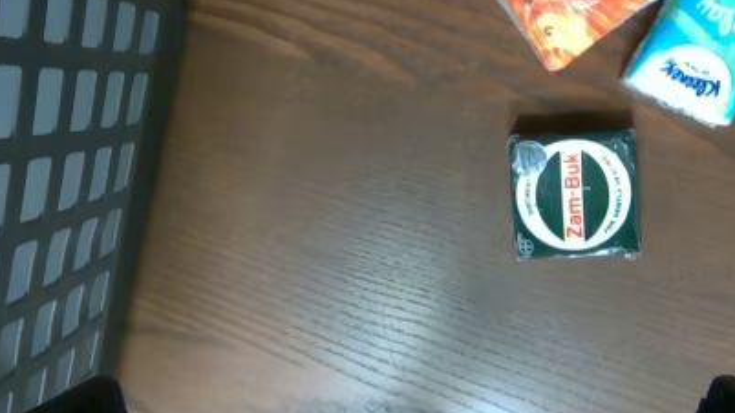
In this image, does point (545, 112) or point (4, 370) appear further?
point (545, 112)

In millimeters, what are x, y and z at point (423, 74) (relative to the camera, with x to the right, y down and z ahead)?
(31, -72, 322)

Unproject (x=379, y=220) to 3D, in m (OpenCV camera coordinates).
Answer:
(0.007, 0.008, 0.340)

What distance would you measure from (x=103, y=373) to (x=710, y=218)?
0.359 m

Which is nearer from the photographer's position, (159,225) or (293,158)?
(293,158)

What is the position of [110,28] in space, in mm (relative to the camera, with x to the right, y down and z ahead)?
(-111, -78, 264)

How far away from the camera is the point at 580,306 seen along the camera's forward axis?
1.052ft

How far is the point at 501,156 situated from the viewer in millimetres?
318

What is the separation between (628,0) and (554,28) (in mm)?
35

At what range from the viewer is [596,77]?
30.0 centimetres

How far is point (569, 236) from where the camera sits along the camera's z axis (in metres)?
0.291

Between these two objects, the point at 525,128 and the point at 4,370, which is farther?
the point at 525,128

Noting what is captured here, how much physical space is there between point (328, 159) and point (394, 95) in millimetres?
52

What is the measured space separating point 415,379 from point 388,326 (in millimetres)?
36

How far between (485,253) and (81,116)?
0.210 m

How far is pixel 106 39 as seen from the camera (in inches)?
10.37

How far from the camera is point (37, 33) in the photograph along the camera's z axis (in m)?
0.222

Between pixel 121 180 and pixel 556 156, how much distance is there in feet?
0.727

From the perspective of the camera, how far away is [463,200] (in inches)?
12.88

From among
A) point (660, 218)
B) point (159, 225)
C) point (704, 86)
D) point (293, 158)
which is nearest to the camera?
point (704, 86)

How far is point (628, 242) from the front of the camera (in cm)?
28.5

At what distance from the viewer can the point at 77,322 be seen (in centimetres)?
31.4

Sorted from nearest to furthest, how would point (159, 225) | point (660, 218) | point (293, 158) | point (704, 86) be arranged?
point (704, 86) < point (660, 218) < point (293, 158) < point (159, 225)
